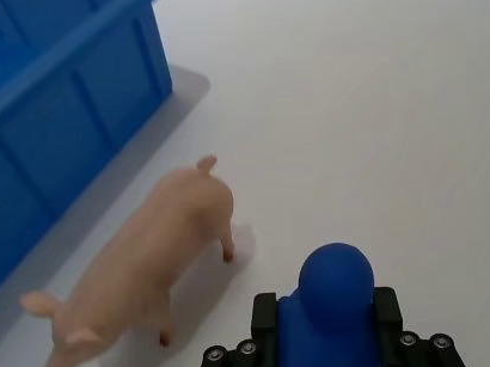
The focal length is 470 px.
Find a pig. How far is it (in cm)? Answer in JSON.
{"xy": [144, 264], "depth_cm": 16.1}
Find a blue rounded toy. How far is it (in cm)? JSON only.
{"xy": [334, 282], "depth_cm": 15.7}
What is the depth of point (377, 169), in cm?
24.9
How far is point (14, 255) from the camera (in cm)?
20.8
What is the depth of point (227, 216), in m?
0.19
